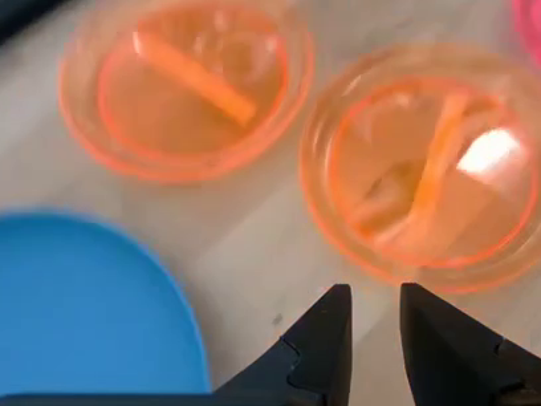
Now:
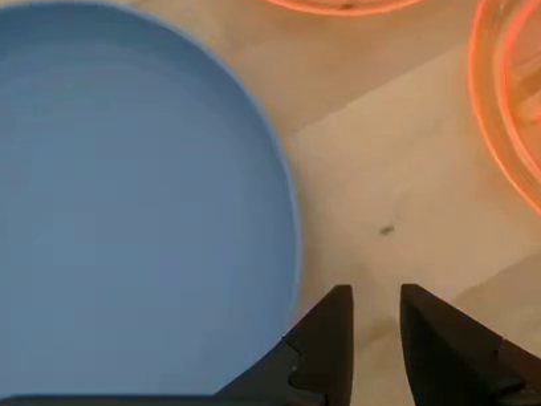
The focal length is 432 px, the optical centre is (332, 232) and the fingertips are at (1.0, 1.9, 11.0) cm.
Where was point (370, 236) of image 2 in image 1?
[266, 328]
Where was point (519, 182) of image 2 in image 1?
[364, 260]
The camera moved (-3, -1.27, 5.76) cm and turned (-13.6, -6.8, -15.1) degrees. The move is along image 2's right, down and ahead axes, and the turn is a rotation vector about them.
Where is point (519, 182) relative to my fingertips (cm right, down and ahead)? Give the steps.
Same point in image 1: (364, 260)
Lens distortion: small
Without the rotation = (364, 260) rotated by (13.6, 6.8, 15.1) degrees = (422, 172)
Shift in x = 422 - 519 = -97 px
Pixels from centre = 422 - 332 = 90 px
Depth = (focal length * move right - pixels from centre * move ahead) / shift = (432 * (-3) - 90 * 5.76) / (-97) = (-1296 - 518.4) / (-97) = -1814.4 / (-97) = 18.7 cm
Right of the camera = (x - centre x) * depth / focal length = (519 - 332) * 18.7 / 432 = 8.1 cm
Down from the camera = (y - centre y) * depth / focal length = (182 - 232) * 18.7 / 432 = -2.2 cm
From the fingertips = (right, down, depth) - fingertips = (8.1, -2.2, 18.7) - (1.0, 1.9, 11.0) = (7.1, -4.1, 7.7) cm
Would the fingertips close on that exact spot? no
